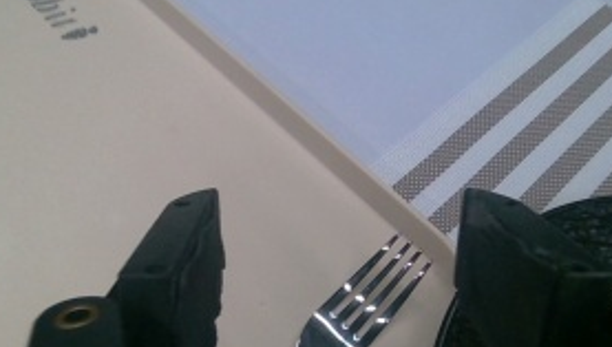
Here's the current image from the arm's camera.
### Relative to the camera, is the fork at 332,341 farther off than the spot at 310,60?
No

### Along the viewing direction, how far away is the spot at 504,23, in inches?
11.8 inches

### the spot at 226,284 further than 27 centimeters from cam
No

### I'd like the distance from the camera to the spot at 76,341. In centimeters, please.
6.0 centimeters

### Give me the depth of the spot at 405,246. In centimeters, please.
21.2 centimeters

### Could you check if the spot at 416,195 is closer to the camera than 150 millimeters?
No

